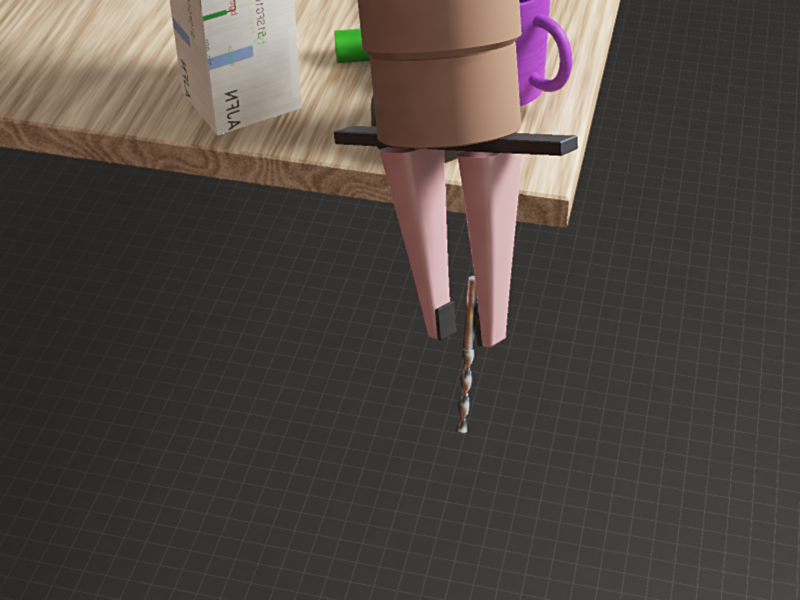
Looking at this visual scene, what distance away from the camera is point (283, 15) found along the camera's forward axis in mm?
1025

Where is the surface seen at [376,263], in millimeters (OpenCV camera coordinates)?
(-36, -56, 2108)

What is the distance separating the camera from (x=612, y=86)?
244.9 centimetres

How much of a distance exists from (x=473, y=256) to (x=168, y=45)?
0.643 metres

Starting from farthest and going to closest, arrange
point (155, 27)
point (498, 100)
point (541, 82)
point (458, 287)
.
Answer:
point (458, 287) > point (155, 27) > point (541, 82) > point (498, 100)

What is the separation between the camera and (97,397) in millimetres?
1908

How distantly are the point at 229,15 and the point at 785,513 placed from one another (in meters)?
1.081

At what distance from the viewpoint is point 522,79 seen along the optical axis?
1.071 metres

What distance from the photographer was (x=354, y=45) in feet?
3.668

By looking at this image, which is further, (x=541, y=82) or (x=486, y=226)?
(x=541, y=82)

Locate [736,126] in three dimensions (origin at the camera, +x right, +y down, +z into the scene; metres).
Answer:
(0.577, -0.298, 2.358)

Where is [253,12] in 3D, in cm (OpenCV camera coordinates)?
(-10.8, -21.1, 101.0)

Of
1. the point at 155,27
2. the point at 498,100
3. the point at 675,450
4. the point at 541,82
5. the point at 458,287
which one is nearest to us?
the point at 498,100

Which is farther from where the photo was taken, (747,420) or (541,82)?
(747,420)

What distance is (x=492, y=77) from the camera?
0.558 metres

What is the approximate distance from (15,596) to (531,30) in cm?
101.5

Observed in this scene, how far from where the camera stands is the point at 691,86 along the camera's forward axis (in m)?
2.447

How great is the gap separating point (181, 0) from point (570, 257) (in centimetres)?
118.2

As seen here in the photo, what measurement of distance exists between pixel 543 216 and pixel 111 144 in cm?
34.1

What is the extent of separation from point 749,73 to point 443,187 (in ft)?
6.542

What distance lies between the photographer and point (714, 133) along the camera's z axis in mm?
2344

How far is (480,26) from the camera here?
1.793 feet
